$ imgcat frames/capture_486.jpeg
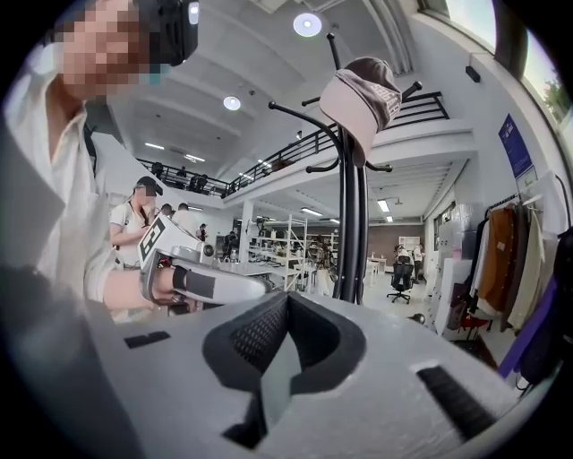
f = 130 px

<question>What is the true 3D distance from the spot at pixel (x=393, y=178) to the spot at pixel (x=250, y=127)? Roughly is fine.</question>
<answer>Just about 5.8 m.</answer>
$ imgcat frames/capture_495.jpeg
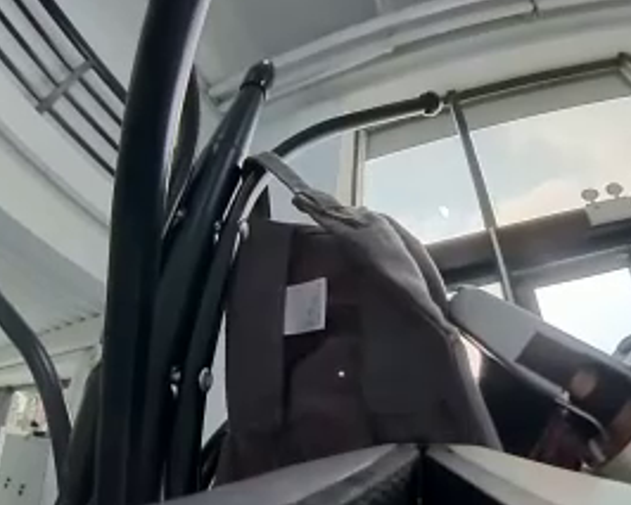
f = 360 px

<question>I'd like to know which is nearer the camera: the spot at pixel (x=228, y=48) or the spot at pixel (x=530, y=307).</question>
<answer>I'd say the spot at pixel (x=530, y=307).</answer>
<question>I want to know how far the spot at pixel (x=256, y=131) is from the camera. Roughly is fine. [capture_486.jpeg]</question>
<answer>4.8 m, roughly.</answer>
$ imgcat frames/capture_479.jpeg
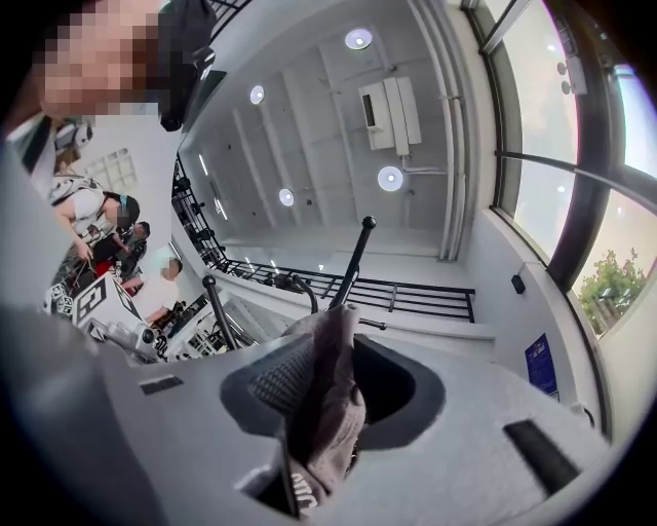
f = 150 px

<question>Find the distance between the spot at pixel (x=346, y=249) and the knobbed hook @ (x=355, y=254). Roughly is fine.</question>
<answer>Roughly 4.0 m in a straight line.</answer>
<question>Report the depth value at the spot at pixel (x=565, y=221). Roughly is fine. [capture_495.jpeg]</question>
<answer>Around 1.7 m.</answer>
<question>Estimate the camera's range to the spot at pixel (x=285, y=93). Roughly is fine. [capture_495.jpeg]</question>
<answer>About 3.3 m from the camera.</answer>
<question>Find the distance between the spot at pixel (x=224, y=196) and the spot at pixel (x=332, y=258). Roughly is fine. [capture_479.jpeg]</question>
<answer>It's about 6.6 m.</answer>
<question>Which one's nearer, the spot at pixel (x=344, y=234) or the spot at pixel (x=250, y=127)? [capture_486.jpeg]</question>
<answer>Closer: the spot at pixel (x=344, y=234)</answer>
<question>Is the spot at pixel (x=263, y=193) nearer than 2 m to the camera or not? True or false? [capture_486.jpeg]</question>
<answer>false</answer>
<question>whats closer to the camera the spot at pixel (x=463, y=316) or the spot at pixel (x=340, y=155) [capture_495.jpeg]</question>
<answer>The spot at pixel (x=463, y=316) is closer to the camera.</answer>
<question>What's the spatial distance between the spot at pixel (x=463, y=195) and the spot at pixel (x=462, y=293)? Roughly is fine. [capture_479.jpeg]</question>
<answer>Best guess: 1.7 m.</answer>
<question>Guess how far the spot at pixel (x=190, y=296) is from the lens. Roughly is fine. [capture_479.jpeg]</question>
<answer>I'd estimate 5.2 m.</answer>
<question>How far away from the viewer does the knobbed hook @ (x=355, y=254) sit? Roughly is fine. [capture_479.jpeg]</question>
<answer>It's about 0.3 m away.</answer>
